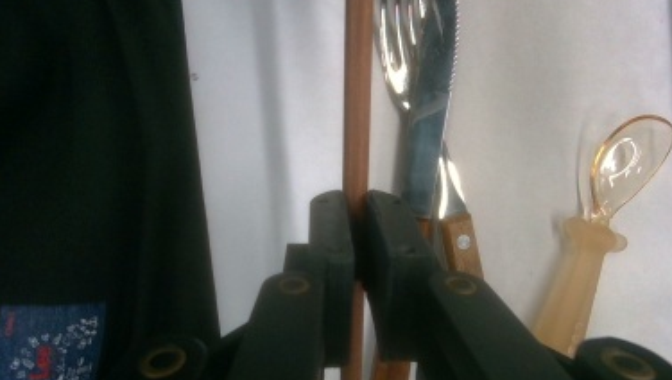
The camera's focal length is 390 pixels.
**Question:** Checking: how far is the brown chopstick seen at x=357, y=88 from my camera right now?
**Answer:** 8.4 centimeters

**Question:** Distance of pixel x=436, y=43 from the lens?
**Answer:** 16.0 centimeters

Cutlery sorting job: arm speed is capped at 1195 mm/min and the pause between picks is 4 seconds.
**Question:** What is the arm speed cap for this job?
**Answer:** 1195 mm/min

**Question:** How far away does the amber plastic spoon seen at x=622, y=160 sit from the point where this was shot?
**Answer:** 18.5 centimeters

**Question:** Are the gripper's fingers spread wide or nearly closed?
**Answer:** The fingers are nearly closed.

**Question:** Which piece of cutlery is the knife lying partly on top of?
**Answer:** the fork

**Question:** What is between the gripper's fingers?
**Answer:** a thin brown stick

